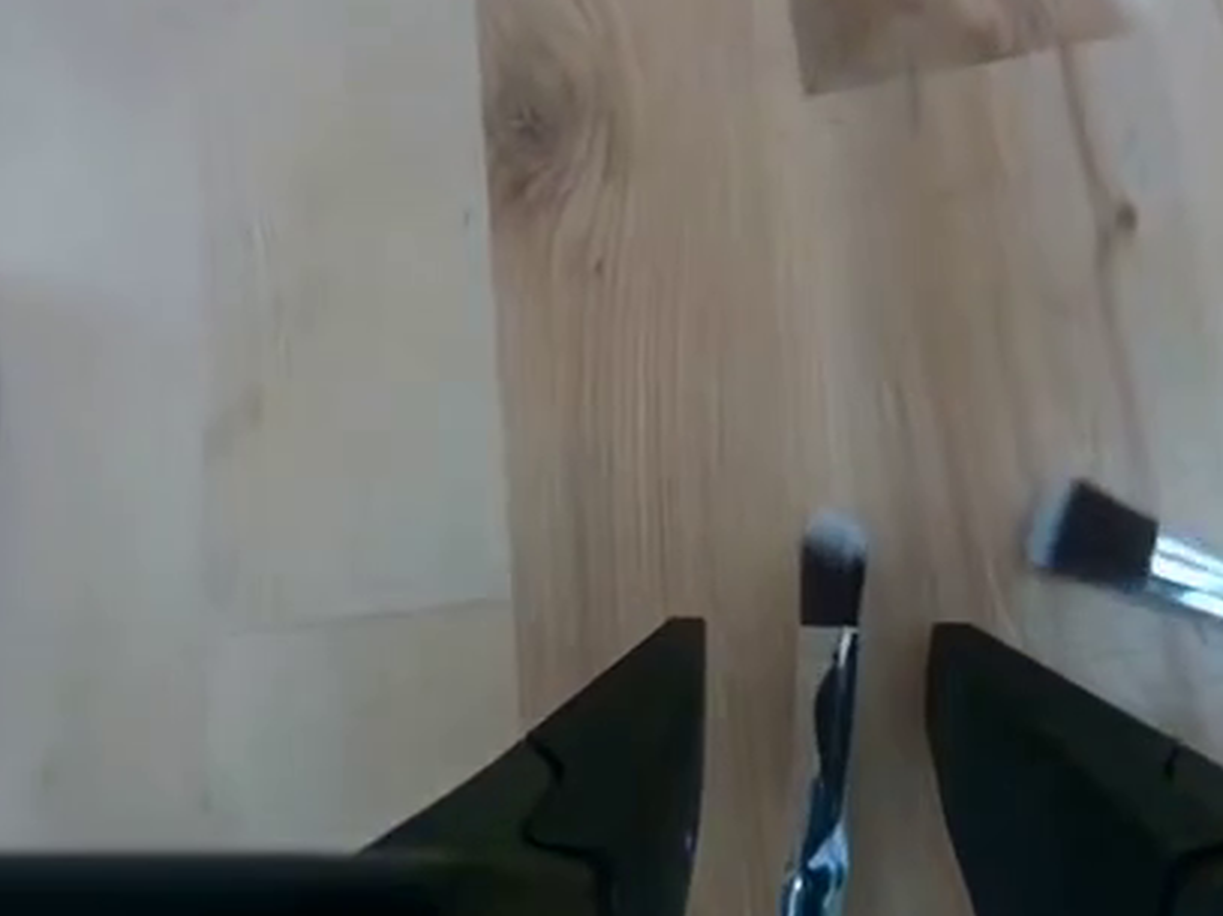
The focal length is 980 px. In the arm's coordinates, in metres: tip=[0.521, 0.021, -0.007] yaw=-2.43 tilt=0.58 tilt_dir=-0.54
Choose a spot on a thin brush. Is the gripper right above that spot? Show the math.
Thin brush: pixel (830, 581)
Going straight down, the gripper lands at: (823, 659)
Gap right in the picture ~ 0.001 m
Gap up in the picture ~ 0.009 m
Picture right, in the arm's axes = (cos(yaw), sin(yaw)) = (cos(-2.43), sin(-2.43)) = (-0.757, -0.653)
Picture up, in the arm's axes = (-sin(yaw), cos(yaw)) = (0.653, -0.757)
Move = gap right * picture right + gap up * picture up = 0.001 * (-0.757, -0.653) + 0.009 * (0.653, -0.757) = (0.005, -0.007) m
New position = tip + move = (0.521, 0.021) + (0.005, -0.007) = (0.526, 0.014) m
Length of the move = sqrt(0.005**2 + (-0.007)**2) = 0.009 m
Lined up (within 0.02 m)? 0.009 < 0.02, so yes
